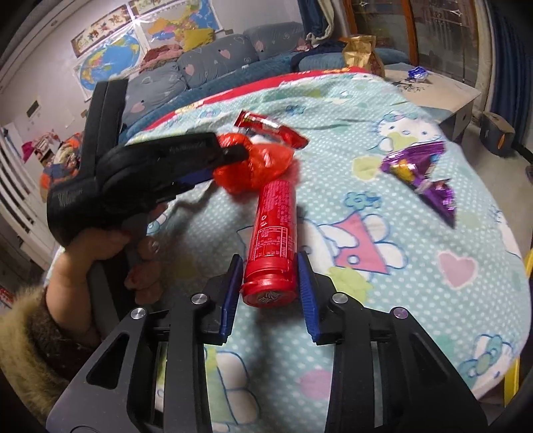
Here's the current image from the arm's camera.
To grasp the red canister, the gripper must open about 28 mm.
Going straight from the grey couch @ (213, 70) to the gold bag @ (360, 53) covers 1978 mm.
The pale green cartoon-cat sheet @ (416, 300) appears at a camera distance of 93 mm.
